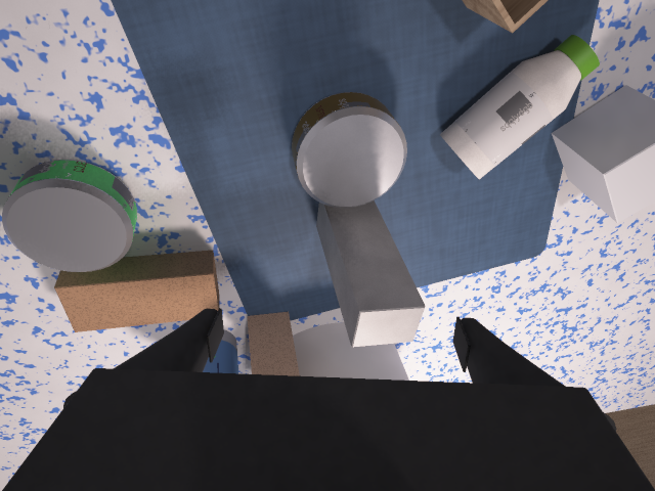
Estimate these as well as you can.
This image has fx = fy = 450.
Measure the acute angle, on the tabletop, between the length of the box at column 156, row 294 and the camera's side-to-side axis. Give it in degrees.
3
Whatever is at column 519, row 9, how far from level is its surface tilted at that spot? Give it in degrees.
90
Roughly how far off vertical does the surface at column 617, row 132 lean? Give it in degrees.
0
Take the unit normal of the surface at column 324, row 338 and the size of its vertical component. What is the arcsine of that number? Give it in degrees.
1
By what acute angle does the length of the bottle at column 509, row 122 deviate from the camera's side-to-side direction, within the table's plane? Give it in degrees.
44
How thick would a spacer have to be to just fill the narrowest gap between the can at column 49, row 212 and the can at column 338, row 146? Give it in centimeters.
12.8
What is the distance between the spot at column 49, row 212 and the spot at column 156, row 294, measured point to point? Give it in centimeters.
10.6
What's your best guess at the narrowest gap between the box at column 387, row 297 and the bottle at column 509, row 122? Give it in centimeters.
7.5
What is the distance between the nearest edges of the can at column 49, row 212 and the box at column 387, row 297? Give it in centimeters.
14.8
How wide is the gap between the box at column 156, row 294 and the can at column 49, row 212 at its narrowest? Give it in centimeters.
1.3
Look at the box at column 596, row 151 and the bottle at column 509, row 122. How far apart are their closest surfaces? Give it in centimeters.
4.2
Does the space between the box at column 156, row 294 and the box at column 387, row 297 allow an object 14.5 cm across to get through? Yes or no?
no
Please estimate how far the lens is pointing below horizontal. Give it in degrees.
49
